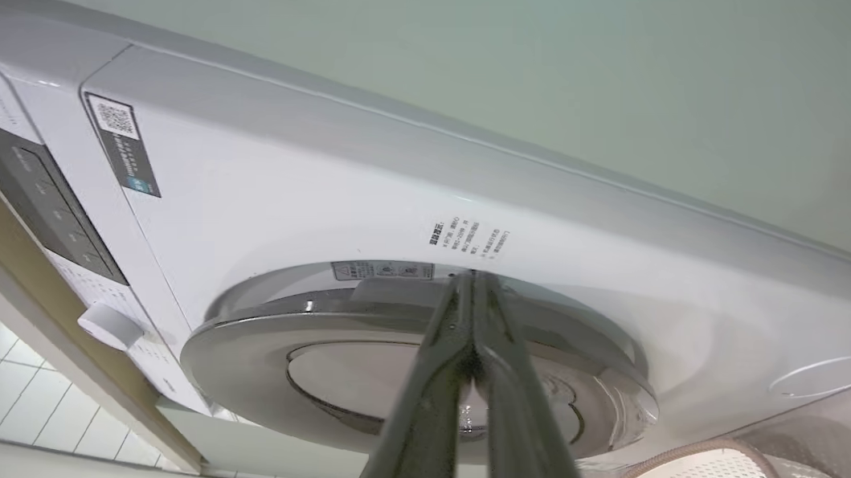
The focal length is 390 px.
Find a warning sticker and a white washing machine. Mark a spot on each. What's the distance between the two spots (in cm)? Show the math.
Warning sticker: at (462, 234), depth ≈ 26.2 cm
White washing machine: at (251, 204), depth ≈ 25.6 cm
Offset in the image plane ≈ 13.9 cm
Depth offset = 26.2 − 25.6 = 0.6 cm
Total distance = √(offset in the image plane² + depth offset²) = √(13.9² + 0.6²) = 13.9 cm
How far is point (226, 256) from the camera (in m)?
0.304
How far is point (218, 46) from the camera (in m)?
0.207
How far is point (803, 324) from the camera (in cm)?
33.5
